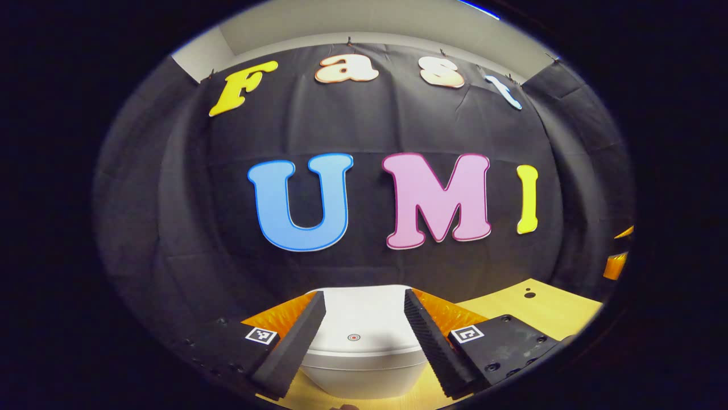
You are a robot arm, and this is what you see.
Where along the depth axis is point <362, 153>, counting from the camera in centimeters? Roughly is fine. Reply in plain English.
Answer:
About 49 centimeters.
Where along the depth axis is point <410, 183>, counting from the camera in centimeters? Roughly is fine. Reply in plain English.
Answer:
About 49 centimeters.
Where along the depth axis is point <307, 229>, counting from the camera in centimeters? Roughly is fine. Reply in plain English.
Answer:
About 51 centimeters.
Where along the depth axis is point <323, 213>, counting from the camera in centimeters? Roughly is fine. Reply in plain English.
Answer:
About 51 centimeters.
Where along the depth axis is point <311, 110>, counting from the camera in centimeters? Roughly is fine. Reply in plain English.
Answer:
About 48 centimeters.
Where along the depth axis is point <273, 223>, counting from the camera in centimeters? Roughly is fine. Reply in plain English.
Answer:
About 51 centimeters.
